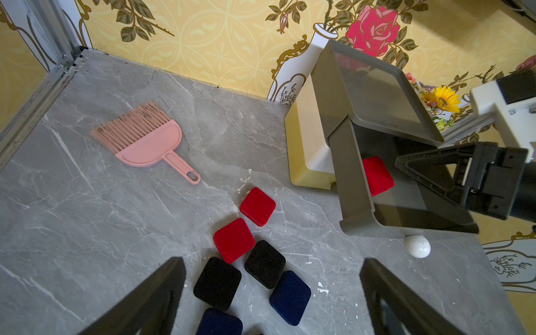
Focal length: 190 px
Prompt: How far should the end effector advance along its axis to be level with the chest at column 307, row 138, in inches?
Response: 11.8 in

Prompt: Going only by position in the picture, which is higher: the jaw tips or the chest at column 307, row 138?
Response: the chest at column 307, row 138

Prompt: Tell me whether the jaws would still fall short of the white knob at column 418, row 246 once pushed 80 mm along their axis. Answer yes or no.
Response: yes

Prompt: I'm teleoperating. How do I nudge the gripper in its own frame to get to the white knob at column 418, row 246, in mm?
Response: 193 mm right, 114 mm down, 109 mm forward

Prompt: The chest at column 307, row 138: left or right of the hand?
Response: right

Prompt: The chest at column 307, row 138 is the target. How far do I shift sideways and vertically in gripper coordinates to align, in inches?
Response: 3.1 in right, 1.8 in down

